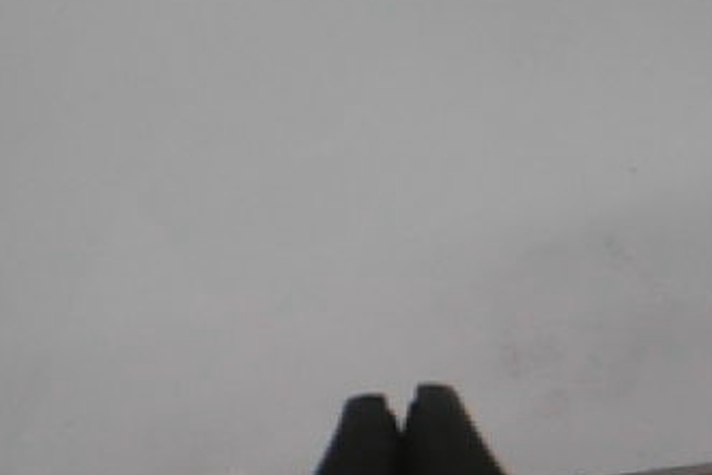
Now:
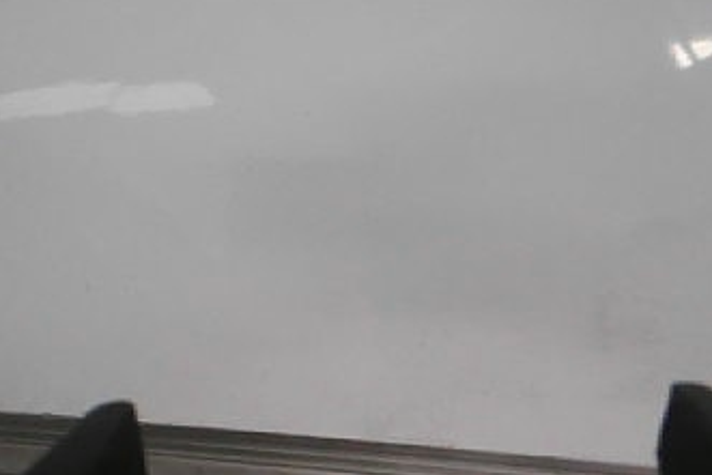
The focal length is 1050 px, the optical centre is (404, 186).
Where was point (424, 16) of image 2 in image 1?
[334, 123]
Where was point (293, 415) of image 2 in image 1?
out of view
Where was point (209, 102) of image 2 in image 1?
[171, 230]
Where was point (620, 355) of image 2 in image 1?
[528, 377]
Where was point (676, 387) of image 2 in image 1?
on the gripper
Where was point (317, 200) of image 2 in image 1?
[262, 295]
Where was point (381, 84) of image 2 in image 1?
[306, 185]
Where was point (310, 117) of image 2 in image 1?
[252, 224]
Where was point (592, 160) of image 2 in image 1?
[478, 209]
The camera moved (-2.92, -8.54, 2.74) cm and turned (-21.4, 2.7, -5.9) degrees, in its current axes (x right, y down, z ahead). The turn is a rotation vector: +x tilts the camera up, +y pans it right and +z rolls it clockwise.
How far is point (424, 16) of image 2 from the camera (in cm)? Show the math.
In image 1: (334, 123)
Lens distortion: small
With the camera's turn undone = (334, 123) rotated by (21.4, -2.7, 5.9) degrees = (303, -311)
Disparity in y = -311 - 16 = -327 px
Pixels from centre = -311 - 186 = -497 px
Depth = (focal length * move down - pixels from centre * move ahead) / disparity = (1050 * (-8.54) - (-497) * 2.74) / (-327) = (-8967 - (-1361.78)) / (-327) = -7605.22 / (-327) = 23.3 cm
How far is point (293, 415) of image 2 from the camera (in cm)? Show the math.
In image 1: out of view, so can't triangulate
Depth by eye: about 26.3 cm
